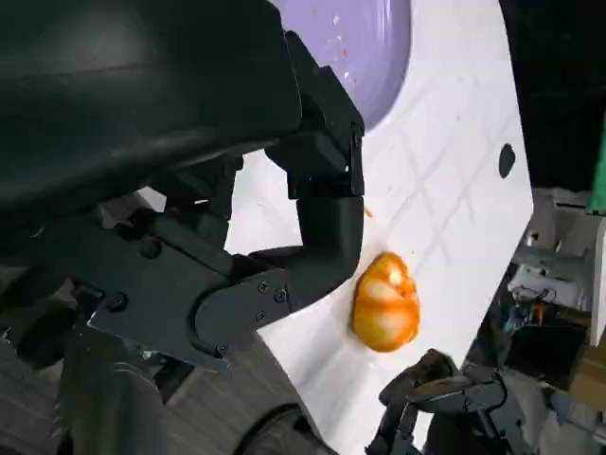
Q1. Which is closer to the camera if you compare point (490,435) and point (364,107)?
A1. Point (490,435)

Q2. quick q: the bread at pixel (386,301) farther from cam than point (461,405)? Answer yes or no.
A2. Yes

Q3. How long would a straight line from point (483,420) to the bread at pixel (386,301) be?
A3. 157 millimetres

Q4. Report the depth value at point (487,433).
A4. 247 millimetres

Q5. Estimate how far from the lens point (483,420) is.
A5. 244 millimetres

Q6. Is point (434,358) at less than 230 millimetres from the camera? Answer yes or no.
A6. No

